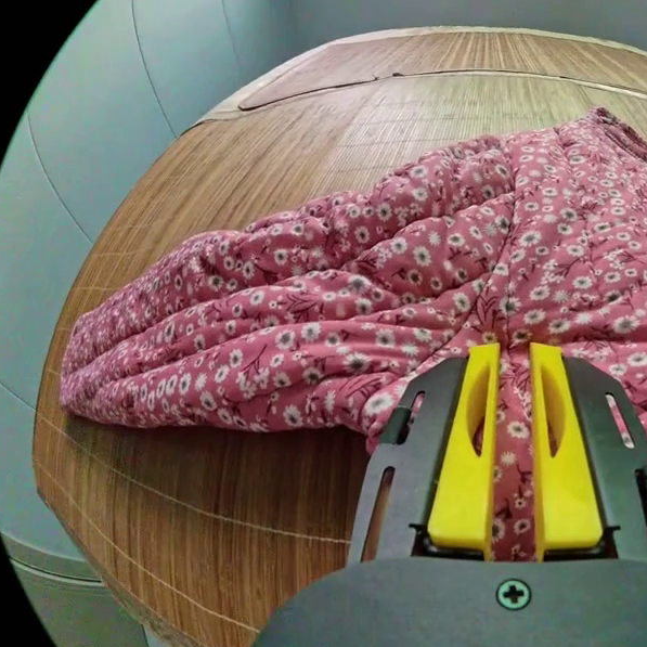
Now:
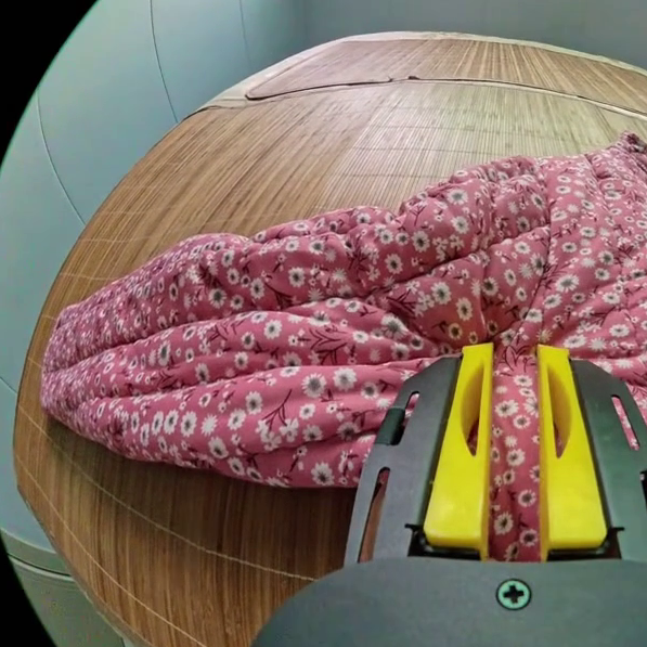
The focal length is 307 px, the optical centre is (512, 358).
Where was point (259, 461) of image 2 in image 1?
[241, 408]
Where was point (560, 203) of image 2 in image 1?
[523, 170]
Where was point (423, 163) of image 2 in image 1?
[402, 153]
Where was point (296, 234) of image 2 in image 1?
[280, 221]
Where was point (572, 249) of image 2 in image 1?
[534, 208]
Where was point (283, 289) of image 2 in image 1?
[269, 268]
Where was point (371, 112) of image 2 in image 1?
[355, 111]
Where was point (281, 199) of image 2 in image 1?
[274, 199]
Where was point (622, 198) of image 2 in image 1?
[587, 162]
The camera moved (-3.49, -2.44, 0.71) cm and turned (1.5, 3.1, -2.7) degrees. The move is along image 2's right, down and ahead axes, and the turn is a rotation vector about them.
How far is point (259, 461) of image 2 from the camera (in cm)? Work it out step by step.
Match in image 1: (241, 408)
Lens distortion: too large to triangulate
Depth by eye ≈ 10.7 cm
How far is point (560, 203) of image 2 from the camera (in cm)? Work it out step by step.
Match in image 1: (523, 170)
Lens distortion: too large to triangulate
Depth by eye ≈ 22.3 cm
